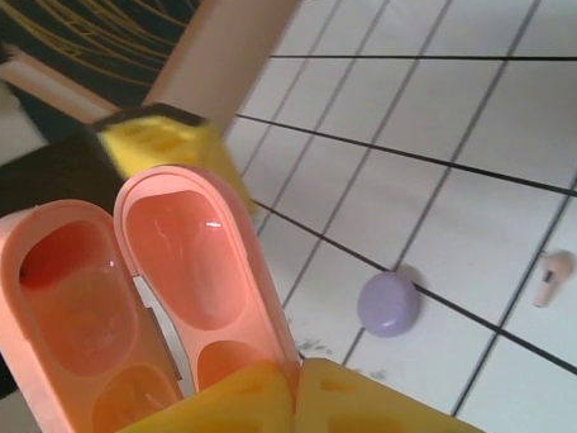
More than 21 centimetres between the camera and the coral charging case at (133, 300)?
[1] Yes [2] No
2
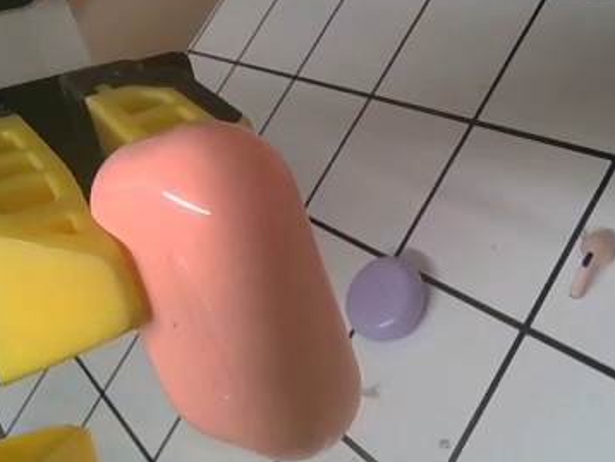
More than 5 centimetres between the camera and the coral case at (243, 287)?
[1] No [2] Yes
2
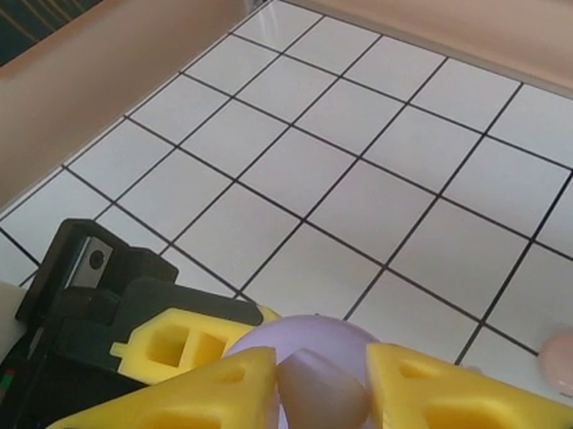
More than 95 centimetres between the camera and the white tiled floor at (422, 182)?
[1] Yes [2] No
2
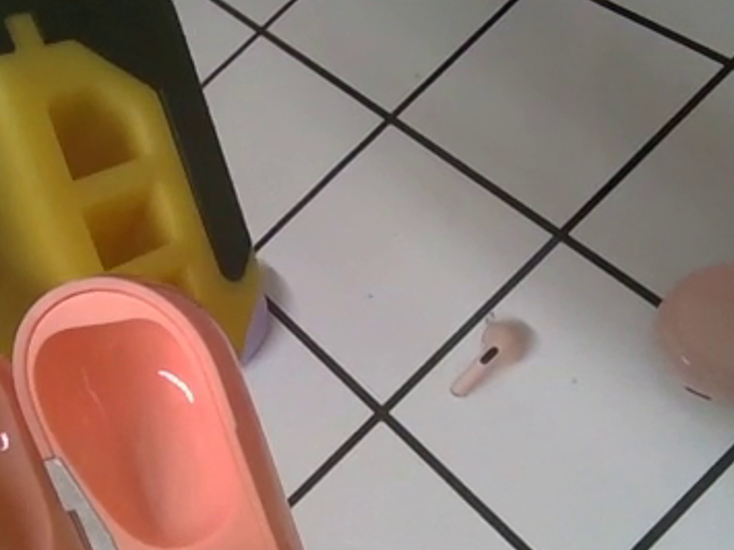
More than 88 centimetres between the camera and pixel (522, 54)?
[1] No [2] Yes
1
